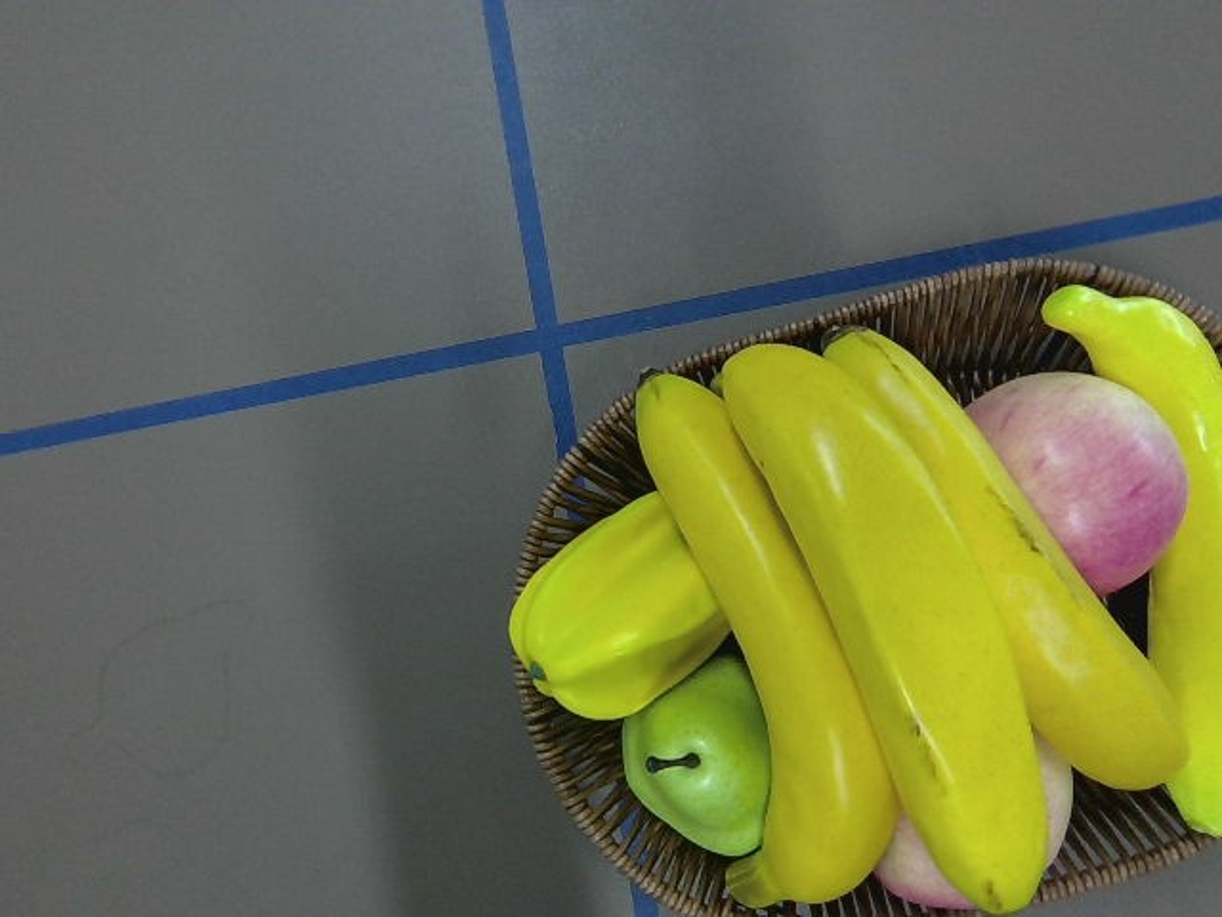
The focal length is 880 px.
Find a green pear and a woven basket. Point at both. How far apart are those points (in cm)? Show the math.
Green pear: at (705, 755), depth ≈ 29.9 cm
Woven basket: at (592, 478), depth ≈ 35.4 cm
Gap across the image ≈ 10.0 cm
Depth gap = 35.4 - 29.9 = 5.5 cm
Total distance = sqrt(gap across the image^2 + depth gap^2) = sqrt(10.0^2 + 5.5^2) = 11.4 cm
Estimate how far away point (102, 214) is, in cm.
41.1
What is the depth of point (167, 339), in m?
0.405
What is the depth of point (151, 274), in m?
0.407
